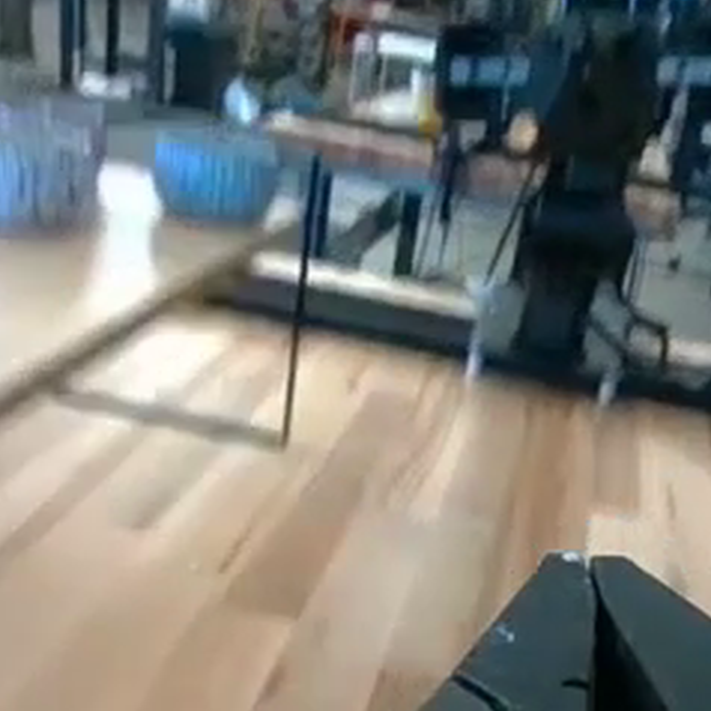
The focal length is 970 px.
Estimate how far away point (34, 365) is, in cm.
30.4
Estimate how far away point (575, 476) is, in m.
0.645
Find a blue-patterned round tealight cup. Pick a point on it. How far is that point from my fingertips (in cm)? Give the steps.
Where the fingertips would meet: at (585, 620), depth ≈ 11.0 cm
Blue-patterned round tealight cup: at (213, 159), depth ≈ 46.6 cm
Ahead = object depth − fingertip depth = 46.6 − 11.0 = 35.6 cm
Right of the fingertips ≈ -14.6 cm
Down from the fingertips ≈ -16.0 cm
Total distance = √(ahead² + right² + down²) = √(35.6² + (-14.6)² + (-16.0)²) = 41.7 cm
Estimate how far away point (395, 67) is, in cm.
231.2
